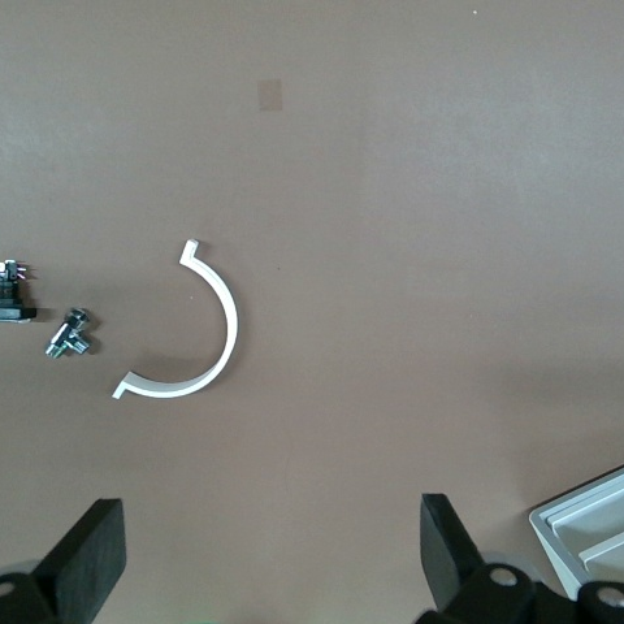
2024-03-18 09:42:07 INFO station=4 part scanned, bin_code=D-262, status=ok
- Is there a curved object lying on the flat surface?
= Yes, there is.
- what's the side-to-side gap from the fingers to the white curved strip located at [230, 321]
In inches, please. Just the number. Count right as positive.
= -2.9
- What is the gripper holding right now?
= It isn't holding anything; the space between its fingers is empty.
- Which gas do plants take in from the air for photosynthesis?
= Carbon dioxide
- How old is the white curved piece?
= I can't tell its age from a photo.
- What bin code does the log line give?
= D-262
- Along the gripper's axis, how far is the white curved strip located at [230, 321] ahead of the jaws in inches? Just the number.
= 15.1
